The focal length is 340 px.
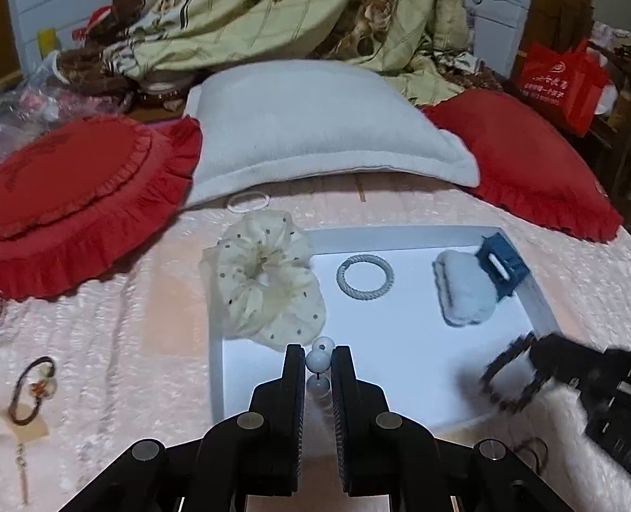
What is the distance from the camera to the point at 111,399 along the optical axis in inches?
9.35

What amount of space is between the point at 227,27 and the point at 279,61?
36.4cm

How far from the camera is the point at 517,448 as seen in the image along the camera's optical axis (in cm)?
22.7

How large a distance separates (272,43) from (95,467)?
80.1 cm

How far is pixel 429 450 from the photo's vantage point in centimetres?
6.4

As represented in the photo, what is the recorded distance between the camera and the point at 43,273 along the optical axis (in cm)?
27.5

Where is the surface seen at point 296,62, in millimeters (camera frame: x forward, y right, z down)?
(476, -30, -308)

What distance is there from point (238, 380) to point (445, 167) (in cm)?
36.2

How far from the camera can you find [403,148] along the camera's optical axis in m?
0.405

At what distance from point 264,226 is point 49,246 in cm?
23.3

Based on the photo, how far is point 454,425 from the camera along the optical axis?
0.244m

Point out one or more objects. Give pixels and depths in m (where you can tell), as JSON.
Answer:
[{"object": "cream scrunchie", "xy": [265, 283], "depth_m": 0.292}, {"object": "white bead bracelet", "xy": [320, 354]}, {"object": "pale blue fluffy clip", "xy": [463, 291], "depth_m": 0.299}, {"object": "white tray", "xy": [408, 357], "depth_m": 0.287}, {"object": "white pillow", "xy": [320, 127], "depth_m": 0.389}, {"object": "grey ring", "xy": [365, 277]}]

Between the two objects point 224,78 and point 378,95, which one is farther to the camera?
point 224,78

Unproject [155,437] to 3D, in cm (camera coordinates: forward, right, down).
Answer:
(22.2, -13.0, 14.4)

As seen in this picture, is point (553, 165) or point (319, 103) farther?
point (553, 165)

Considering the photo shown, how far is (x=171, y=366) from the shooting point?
10.41 inches

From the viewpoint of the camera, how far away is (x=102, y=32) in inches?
24.14

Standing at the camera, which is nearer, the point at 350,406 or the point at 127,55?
the point at 350,406
